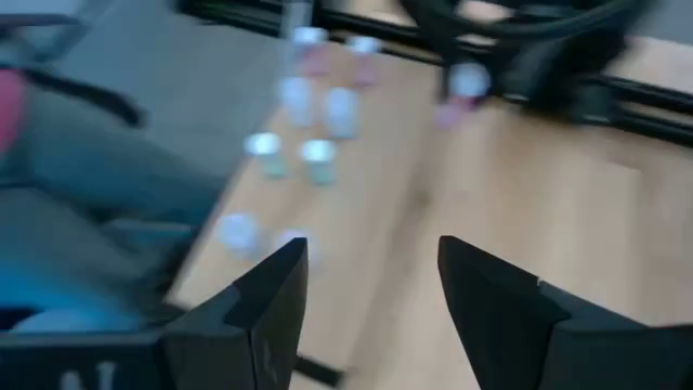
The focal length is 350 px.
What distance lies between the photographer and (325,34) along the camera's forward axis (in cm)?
58.3

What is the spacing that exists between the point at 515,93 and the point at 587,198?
170mm

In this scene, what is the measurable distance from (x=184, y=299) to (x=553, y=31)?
1.362 feet

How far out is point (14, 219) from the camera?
634 mm

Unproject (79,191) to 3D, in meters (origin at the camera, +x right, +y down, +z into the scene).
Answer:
(-0.538, -0.004, 0.684)

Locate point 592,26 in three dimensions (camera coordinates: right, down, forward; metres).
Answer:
(0.176, -0.120, 0.246)

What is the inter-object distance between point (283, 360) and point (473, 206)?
0.408 metres

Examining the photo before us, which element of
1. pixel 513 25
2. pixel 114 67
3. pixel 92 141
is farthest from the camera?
pixel 114 67

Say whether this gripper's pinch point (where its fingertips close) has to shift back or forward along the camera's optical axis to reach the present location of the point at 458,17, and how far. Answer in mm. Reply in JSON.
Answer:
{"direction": "forward", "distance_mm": 134}

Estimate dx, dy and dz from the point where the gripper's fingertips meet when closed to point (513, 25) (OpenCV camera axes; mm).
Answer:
(110, -141, 140)

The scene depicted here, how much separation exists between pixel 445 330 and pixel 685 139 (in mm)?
417

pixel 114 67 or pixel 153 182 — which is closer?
pixel 153 182

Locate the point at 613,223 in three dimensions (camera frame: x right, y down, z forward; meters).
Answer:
(0.328, 0.038, 0.424)

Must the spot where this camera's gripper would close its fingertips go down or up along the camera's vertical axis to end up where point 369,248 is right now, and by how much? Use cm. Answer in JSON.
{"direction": "down", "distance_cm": 4.2}

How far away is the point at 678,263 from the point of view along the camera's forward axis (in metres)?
0.400

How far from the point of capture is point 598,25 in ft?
0.807

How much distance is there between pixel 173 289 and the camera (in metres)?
0.375

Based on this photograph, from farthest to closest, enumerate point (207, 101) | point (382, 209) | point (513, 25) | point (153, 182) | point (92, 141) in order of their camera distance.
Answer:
1. point (207, 101)
2. point (153, 182)
3. point (92, 141)
4. point (382, 209)
5. point (513, 25)

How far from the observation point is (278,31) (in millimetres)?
588

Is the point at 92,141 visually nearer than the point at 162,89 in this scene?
Yes

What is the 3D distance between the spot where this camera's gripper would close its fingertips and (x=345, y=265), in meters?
0.274

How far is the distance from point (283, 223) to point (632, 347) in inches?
14.77

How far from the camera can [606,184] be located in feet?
1.466

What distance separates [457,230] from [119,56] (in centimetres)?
212.7

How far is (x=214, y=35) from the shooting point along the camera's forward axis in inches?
73.65

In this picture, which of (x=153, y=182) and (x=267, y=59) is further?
(x=267, y=59)

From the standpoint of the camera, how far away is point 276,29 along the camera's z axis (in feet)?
1.923
